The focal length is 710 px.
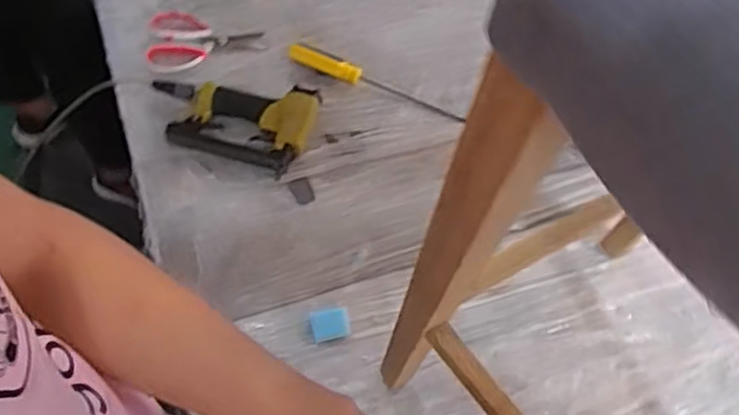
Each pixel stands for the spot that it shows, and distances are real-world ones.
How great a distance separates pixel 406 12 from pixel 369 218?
0.37 meters

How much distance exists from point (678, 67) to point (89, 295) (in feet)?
1.10

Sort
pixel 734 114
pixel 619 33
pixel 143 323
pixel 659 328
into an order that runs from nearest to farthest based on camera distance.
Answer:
pixel 734 114
pixel 619 33
pixel 143 323
pixel 659 328

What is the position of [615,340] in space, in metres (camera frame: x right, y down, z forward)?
(0.308, 0.167, 0.890)

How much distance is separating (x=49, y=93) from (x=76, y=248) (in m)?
1.26

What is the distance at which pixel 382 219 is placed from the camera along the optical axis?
37.81 inches

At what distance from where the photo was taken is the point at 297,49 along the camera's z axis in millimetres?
1067

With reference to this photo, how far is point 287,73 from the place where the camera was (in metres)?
1.06

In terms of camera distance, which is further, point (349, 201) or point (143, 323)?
point (349, 201)

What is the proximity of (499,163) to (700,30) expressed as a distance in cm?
15.1

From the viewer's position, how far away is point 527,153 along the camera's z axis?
1.209 ft

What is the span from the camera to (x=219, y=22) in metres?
1.12

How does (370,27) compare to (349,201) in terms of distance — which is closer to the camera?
(349,201)

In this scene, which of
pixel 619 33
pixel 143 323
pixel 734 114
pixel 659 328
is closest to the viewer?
pixel 734 114

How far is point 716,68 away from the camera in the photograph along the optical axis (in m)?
0.24

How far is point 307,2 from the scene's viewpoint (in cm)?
115.4

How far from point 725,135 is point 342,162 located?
78.0cm

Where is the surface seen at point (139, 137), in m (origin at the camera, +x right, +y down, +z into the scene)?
(-0.326, -0.099, 1.005)

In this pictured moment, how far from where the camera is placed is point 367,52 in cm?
110.2

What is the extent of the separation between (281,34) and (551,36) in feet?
2.86

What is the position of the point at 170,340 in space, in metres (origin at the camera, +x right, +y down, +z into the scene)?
(-0.123, 0.082, 0.439)

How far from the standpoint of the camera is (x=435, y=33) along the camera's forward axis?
1.10 meters

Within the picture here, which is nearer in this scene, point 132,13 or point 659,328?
point 659,328
